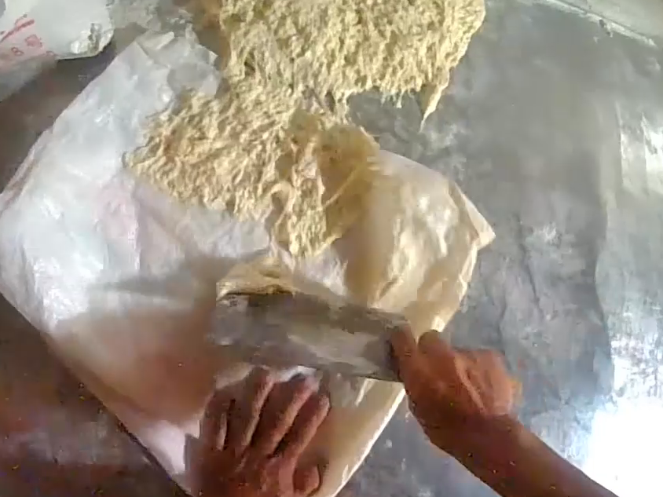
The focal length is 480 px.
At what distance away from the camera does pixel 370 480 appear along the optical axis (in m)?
0.466

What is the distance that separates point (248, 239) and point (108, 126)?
7.68 inches

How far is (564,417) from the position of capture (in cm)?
50.9

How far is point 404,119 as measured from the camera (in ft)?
1.732

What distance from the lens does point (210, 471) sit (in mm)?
434

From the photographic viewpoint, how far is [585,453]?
50.7 centimetres

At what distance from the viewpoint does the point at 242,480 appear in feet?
1.407

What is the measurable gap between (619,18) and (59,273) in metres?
0.794

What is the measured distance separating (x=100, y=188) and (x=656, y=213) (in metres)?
0.692

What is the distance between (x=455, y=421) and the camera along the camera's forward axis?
36.1 cm

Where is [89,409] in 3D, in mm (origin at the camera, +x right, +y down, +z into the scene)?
(-257, 161, 441)

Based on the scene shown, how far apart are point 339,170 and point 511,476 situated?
0.335 meters

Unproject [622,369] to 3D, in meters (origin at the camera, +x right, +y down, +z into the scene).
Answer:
(0.374, 0.147, 0.526)

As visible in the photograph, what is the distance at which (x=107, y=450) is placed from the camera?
1.423 ft

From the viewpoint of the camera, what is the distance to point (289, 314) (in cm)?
44.5

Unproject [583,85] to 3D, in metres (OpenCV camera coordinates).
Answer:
(0.333, -0.230, 0.562)
